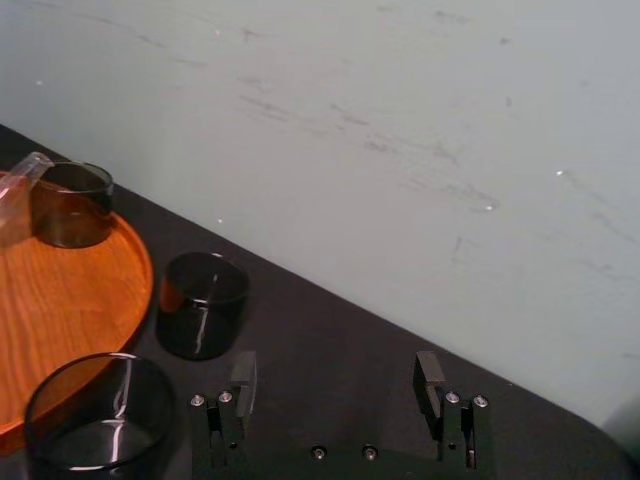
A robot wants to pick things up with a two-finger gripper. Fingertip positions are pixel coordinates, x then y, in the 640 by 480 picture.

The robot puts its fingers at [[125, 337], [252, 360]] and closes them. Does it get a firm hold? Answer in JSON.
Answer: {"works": false, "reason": "misses"}

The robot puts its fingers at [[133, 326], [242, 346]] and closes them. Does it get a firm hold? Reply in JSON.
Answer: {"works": false, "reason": "slips"}

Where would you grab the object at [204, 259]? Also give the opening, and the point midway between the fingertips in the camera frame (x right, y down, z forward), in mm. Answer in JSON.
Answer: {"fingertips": [[146, 293], [254, 314]], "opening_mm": 85, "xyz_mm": [-95, 46, 313]}

